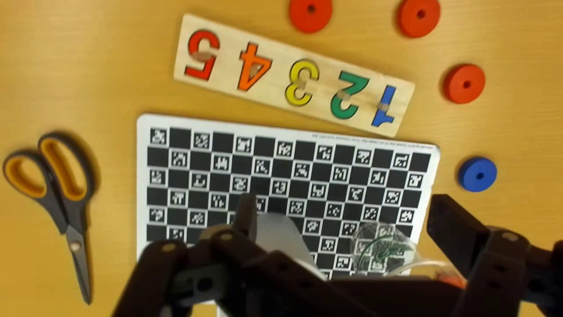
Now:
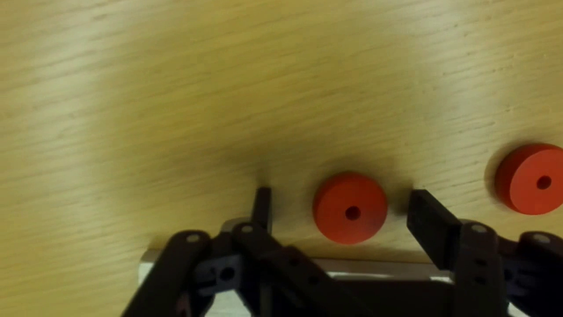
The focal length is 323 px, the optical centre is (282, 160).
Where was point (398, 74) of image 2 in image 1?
out of view
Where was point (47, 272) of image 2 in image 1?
[132, 18]
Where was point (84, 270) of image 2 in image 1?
[154, 22]
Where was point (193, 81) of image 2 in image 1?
out of view
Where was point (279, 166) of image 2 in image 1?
out of view
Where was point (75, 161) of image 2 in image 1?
out of view
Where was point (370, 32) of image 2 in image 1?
out of view
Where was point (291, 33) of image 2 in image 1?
out of view
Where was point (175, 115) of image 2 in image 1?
out of view
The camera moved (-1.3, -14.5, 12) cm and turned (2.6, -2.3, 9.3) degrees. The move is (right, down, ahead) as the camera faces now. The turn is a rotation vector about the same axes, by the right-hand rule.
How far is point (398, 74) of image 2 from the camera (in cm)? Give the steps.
In image 1: out of view, so can't triangulate
Depth ~ 15.1 cm
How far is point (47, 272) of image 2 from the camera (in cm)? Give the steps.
In image 1: (132, 18)
Lens distortion: small
With the camera's turn undone = (132, 18) rotated by (-2.6, 2.3, -9.3) degrees = (131, 61)
Disparity in y = 61 - 272 = -211 px
Pixels from centre = 61 - 160 = -99 px
Depth = (focal length * move down - pixels from centre * move ahead) / disparity = (323 * (-14.5) - (-99) * 12) / (-211) = (-4683.5 - (-1188)) / (-211) = -3495.5 / (-211) = 16.6 cm
